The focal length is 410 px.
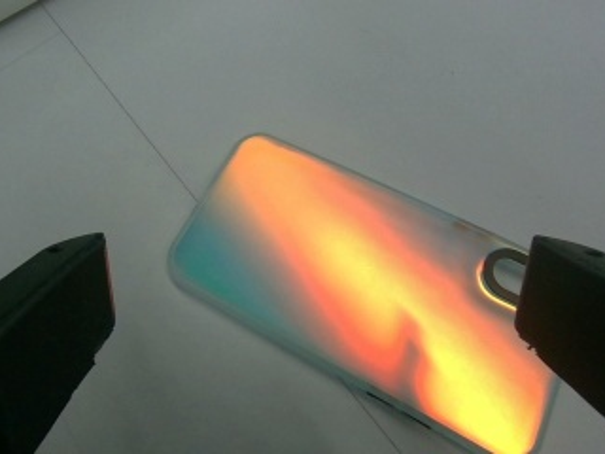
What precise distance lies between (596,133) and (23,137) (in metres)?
0.267

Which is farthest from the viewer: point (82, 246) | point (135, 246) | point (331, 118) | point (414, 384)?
point (331, 118)

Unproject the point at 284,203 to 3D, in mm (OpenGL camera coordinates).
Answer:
(-8, 10, -178)

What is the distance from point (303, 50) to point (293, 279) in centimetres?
11.8

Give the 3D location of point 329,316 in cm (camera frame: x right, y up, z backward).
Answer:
(1.0, -3.5, -16.2)

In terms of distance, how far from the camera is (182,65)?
20.7cm

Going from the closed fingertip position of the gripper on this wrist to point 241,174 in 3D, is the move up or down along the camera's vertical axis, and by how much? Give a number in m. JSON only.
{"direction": "up", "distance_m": 0.030}

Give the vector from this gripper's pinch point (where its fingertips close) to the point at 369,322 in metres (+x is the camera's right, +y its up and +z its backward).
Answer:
(0.024, -0.030, -0.048)

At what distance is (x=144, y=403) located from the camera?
0.152 metres

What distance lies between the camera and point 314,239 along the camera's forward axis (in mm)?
173

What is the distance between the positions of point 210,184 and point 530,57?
164 mm

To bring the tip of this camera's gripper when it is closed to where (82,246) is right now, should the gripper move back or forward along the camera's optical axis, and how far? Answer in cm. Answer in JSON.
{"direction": "back", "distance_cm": 3.4}

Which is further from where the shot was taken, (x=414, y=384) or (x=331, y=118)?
(x=331, y=118)

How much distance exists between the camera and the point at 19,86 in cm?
20.4

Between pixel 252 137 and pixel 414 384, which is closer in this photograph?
pixel 414 384

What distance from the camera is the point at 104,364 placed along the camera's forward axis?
0.515 ft

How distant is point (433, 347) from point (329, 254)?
5.2 cm

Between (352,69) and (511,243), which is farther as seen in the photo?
(352,69)

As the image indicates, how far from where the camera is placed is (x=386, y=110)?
0.195m

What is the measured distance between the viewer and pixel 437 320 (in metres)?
0.161

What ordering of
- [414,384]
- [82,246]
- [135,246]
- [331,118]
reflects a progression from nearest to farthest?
[82,246]
[414,384]
[135,246]
[331,118]

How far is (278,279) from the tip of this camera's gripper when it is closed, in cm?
5.8

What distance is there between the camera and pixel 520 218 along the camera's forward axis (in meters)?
0.175

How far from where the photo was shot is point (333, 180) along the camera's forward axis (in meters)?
0.182

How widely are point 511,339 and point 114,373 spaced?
15.2cm

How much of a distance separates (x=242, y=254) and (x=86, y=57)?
0.462ft

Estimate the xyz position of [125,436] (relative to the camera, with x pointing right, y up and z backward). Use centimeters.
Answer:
(-6.6, -7.8, -14.9)
